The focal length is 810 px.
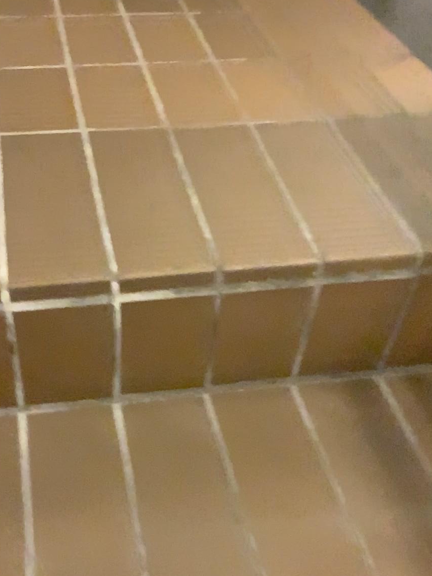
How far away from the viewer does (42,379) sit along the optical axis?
33.5 inches

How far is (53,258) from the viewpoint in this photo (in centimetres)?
79

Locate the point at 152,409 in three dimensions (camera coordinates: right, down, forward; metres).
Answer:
(-0.07, 0.14, 0.89)

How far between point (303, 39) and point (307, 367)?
0.58 metres

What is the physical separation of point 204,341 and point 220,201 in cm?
15

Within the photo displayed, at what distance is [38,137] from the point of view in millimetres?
979

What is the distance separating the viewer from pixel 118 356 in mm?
849

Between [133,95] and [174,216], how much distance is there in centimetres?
31

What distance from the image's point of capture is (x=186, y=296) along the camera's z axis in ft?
2.62

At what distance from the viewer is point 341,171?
3.13 ft

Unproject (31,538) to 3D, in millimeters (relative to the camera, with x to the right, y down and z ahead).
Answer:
(-175, 237, 745)

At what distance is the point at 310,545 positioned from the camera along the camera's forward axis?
2.50 feet

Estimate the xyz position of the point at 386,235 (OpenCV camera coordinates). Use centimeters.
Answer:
(18, -5, 85)

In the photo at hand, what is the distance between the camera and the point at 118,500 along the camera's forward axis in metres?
0.79

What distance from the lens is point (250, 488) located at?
81 cm
